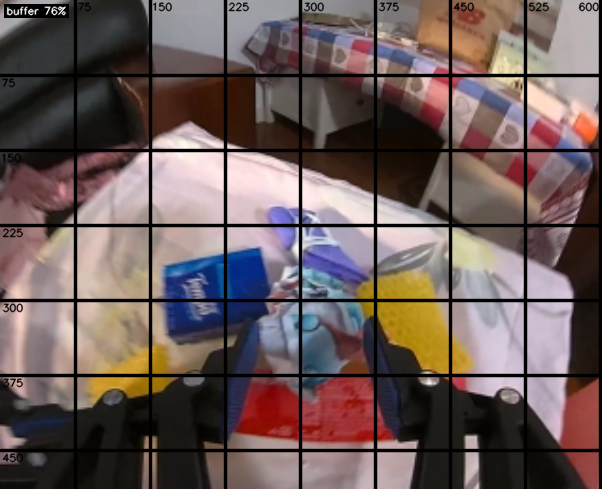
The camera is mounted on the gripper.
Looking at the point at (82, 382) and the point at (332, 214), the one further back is the point at (332, 214).
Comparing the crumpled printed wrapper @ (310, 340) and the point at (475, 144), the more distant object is the point at (475, 144).
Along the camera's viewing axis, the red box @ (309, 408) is 136 millimeters out.
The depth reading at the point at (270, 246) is 237 millimeters.
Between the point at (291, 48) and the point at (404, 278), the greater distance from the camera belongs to the point at (291, 48).
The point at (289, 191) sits 268 millimeters from the camera.
